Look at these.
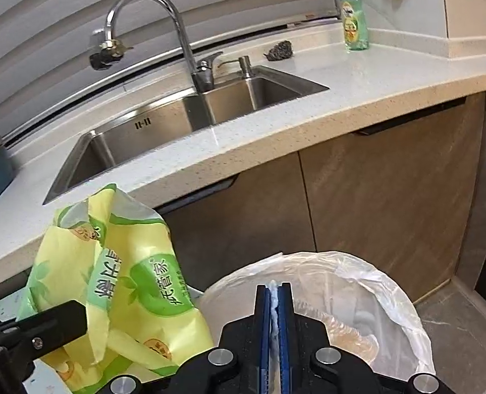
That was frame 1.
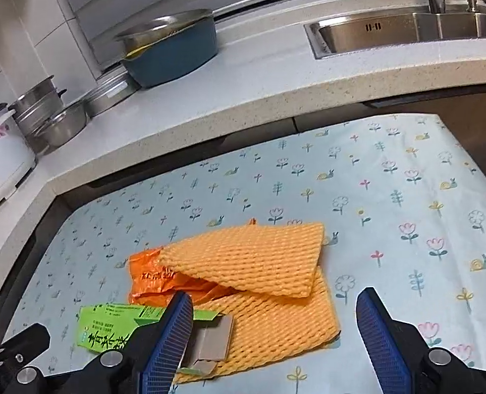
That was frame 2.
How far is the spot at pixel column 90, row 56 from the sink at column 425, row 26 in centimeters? 112.4 cm
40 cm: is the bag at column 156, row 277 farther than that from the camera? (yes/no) no
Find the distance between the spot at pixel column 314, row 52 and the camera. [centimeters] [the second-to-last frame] 89.9 cm
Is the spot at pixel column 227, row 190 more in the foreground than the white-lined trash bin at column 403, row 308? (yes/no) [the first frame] no
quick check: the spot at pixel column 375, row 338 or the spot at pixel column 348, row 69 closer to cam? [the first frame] the spot at pixel column 375, row 338
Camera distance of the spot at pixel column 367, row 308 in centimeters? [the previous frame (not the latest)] 31.4 cm
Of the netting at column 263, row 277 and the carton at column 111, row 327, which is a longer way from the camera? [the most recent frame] the carton
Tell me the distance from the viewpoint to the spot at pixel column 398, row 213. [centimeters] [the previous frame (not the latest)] 63.2 cm
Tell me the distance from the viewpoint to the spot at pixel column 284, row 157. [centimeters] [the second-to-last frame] 48.1 cm
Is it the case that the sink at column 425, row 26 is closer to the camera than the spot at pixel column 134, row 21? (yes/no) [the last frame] yes
